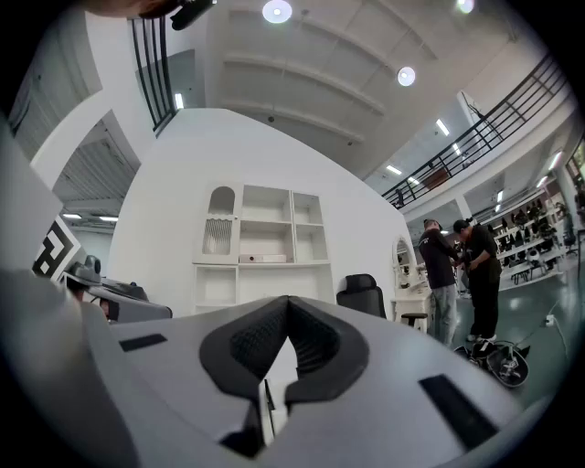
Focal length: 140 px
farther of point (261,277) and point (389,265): point (389,265)
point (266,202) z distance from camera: 1.34 m
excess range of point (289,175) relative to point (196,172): 0.39 m
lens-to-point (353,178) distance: 1.99 m
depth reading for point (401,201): 3.95 m
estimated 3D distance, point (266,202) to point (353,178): 1.47 m
